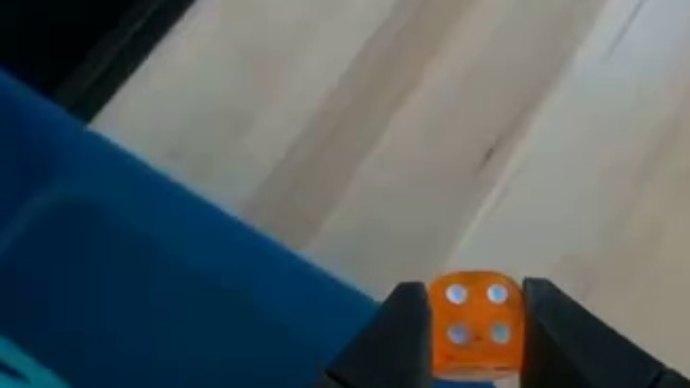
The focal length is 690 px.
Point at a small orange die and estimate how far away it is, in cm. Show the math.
Position in the image: (478, 329)
Edges: (476, 272), (476, 378)
Span in the image = 378 − 272 = 106 px
Physical span ≈ 1.6 cm
Depth = focal length × physical span ÷ span in the image = 690 × 1.6 ÷ 106 = 10.4 cm
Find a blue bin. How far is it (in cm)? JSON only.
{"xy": [66, 259], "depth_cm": 23.9}
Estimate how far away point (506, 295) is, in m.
0.103
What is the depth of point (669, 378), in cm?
7.2
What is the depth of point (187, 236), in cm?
23.1
